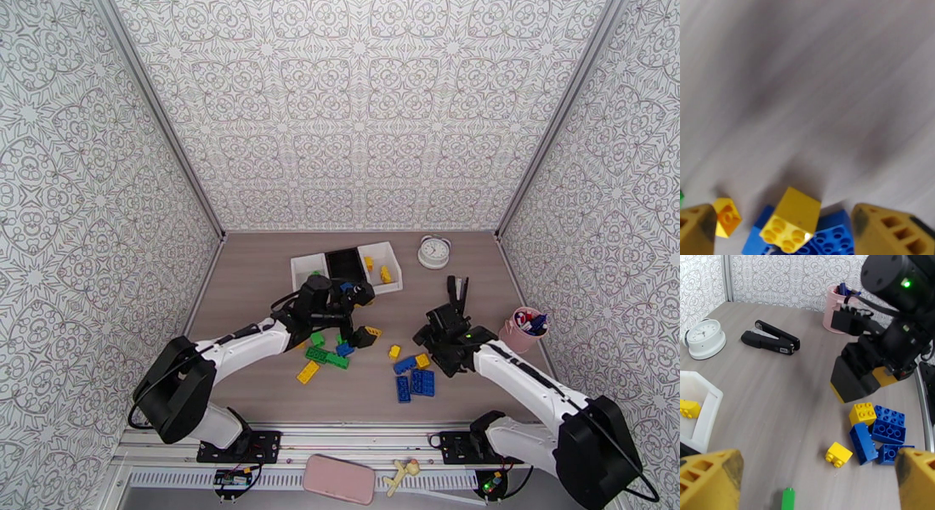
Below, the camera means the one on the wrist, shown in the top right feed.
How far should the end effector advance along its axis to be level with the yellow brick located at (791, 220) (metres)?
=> 0.008 metres
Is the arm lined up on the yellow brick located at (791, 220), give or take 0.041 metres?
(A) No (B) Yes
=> B
